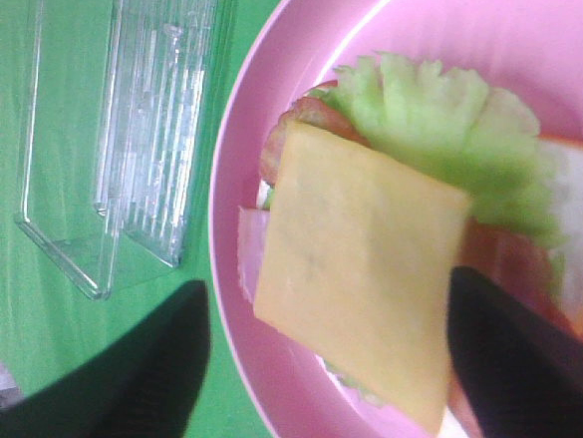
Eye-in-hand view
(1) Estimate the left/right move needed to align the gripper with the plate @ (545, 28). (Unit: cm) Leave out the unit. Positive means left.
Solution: -6.9
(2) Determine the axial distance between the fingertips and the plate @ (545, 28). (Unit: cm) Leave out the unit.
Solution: 5.6
